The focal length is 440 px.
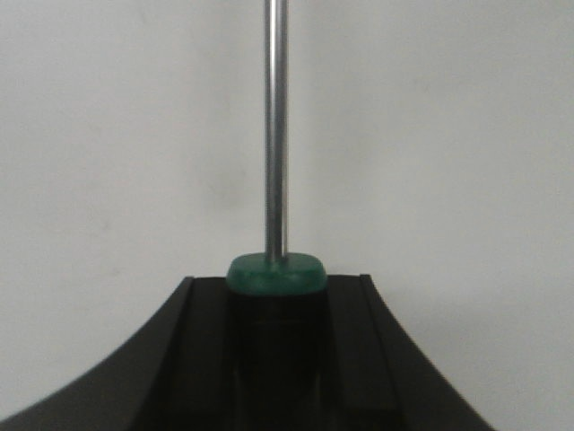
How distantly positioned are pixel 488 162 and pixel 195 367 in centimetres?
13.7

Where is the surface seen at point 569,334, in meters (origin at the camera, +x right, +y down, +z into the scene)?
(0.115, 0.055, 0.176)

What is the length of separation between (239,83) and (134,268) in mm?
81

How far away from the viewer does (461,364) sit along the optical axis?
0.18m

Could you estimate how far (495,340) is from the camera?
0.17 m

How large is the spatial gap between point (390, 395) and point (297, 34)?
0.13m

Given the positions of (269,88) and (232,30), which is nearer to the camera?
(269,88)

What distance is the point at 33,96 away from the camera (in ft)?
0.54

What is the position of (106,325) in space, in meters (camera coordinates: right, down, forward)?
(-0.067, 0.052, 0.176)

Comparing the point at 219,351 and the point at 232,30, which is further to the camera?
the point at 232,30

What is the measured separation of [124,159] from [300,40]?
7.8cm

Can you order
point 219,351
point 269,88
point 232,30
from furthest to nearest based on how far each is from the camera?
1. point 232,30
2. point 269,88
3. point 219,351

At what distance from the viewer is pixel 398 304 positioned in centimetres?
17.5

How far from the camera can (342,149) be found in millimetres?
167

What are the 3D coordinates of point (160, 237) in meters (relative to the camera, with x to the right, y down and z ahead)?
(-0.045, 0.017, 0.171)

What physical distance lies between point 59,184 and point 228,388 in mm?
126

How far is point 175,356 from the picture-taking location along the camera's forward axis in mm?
76

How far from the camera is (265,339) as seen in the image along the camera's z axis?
0.10 m

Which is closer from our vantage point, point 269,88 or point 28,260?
point 269,88

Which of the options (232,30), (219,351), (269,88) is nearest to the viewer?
(219,351)

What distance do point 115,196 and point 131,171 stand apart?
0.01m

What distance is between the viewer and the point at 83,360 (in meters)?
0.18

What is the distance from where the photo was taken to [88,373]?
7.2 cm
